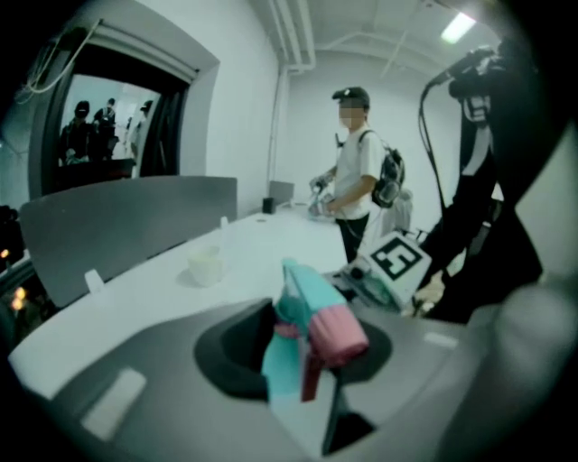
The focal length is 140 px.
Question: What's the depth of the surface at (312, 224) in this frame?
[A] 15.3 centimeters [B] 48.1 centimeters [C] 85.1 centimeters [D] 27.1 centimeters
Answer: [C]

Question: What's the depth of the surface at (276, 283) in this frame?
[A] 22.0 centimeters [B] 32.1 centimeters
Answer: [B]

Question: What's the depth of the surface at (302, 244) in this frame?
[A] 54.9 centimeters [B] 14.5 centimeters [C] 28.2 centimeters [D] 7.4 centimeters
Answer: [A]

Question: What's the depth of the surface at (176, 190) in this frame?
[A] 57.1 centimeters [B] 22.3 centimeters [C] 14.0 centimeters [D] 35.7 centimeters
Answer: [D]

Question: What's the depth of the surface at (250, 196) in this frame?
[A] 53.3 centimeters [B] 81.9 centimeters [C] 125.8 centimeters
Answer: [C]

